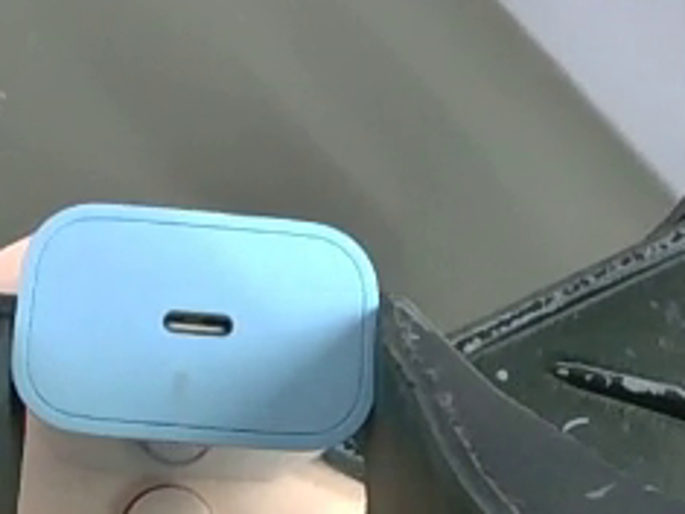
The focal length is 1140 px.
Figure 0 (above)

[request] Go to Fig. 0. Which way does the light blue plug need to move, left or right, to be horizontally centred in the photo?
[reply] Right.
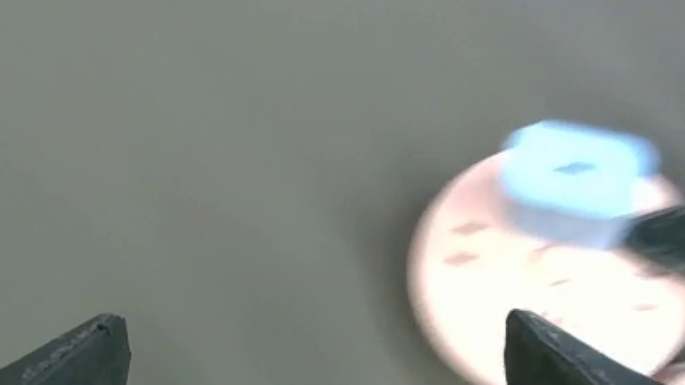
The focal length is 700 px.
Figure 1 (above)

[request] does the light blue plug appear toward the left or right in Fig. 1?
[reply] Right.
